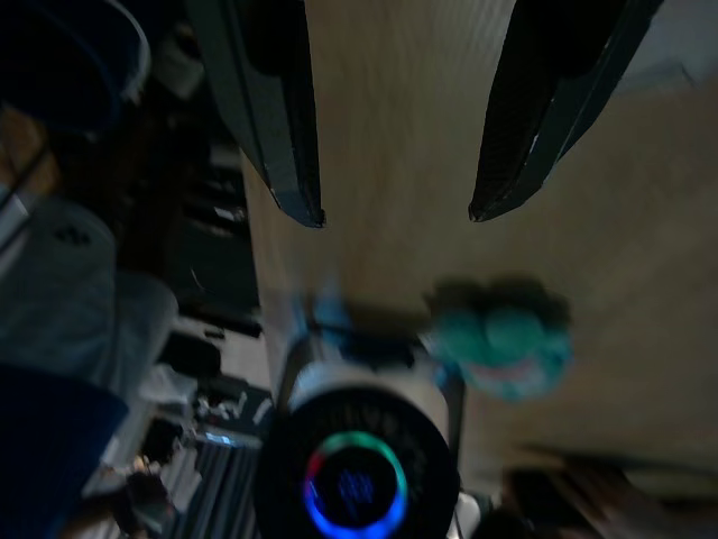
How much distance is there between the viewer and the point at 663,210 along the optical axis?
0.187 m

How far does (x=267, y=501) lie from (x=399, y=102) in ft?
0.899

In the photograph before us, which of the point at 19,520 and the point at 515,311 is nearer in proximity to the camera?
the point at 515,311

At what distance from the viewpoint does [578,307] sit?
269mm

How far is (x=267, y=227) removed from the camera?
0.827 feet

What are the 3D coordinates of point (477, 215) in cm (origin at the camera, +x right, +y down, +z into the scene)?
(2.7, -1.5, 10.3)

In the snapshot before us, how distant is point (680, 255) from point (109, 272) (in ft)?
2.914

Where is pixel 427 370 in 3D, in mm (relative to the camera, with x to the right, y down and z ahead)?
(57, 77, 374)

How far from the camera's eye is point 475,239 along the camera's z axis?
23.2 cm

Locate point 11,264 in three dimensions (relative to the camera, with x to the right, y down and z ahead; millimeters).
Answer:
(-602, -24, 761)

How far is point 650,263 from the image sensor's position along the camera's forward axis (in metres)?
0.219

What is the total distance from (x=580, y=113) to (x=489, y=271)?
18.7 centimetres

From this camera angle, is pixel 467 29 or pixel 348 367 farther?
pixel 348 367

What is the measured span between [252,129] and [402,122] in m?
0.109

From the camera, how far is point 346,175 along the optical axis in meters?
0.204

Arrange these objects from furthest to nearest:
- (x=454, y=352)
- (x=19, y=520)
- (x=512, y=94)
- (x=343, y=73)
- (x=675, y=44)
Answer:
(x=19, y=520) → (x=454, y=352) → (x=343, y=73) → (x=675, y=44) → (x=512, y=94)

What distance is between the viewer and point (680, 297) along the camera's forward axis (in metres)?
0.240

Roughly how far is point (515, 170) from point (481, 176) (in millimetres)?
19

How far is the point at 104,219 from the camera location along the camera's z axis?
839mm

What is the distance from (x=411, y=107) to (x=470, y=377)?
0.200 meters

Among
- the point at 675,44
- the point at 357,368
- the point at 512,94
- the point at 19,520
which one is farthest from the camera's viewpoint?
the point at 19,520

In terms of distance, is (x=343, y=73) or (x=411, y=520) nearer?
(x=343, y=73)

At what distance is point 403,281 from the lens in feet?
0.930
